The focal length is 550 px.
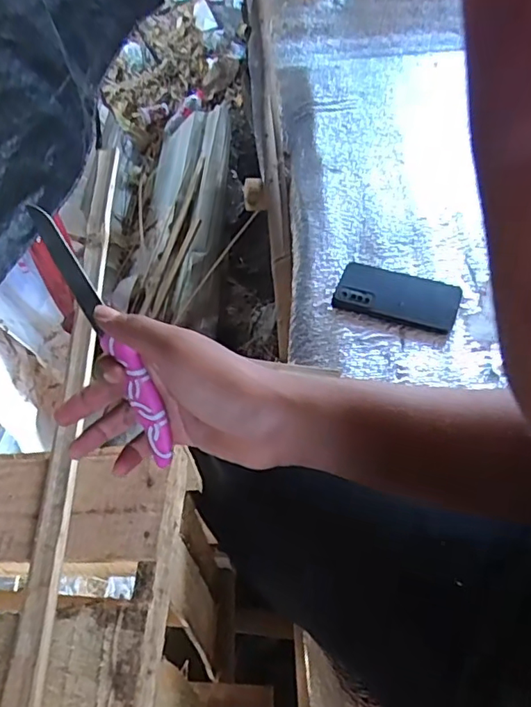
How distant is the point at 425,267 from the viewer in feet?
2.49

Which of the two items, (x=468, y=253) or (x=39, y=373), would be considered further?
(x=39, y=373)

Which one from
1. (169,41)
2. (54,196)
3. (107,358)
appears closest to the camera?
(107,358)

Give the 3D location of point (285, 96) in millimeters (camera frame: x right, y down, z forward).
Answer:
(39, -504, 1070)

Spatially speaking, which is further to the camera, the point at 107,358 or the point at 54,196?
the point at 54,196

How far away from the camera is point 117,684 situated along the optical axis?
0.35 meters

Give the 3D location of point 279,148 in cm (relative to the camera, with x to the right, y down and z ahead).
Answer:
(2.6, -36.8, 98.2)

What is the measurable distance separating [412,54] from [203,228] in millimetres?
642

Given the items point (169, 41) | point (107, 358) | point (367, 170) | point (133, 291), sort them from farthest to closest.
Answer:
point (169, 41), point (133, 291), point (367, 170), point (107, 358)

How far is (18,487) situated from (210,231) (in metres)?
1.11

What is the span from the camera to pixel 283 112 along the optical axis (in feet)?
3.42

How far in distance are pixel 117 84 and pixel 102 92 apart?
0.224 ft

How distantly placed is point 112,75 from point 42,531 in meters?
2.19

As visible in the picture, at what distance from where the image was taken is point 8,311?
3.150 feet

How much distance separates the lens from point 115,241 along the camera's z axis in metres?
1.66

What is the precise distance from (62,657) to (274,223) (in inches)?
27.04

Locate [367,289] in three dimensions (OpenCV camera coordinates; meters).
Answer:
(0.137, -0.087, 0.737)

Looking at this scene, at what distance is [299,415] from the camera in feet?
0.99

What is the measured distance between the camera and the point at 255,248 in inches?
60.80

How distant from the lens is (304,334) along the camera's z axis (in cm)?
72.1

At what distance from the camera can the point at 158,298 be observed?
140.9 centimetres

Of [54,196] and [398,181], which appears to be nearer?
[398,181]

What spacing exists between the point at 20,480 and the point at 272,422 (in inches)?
10.37
